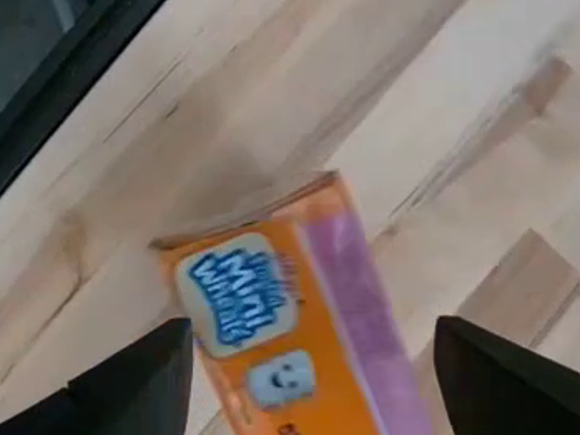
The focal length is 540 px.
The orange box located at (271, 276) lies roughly 17 millimetres from the fingertips.
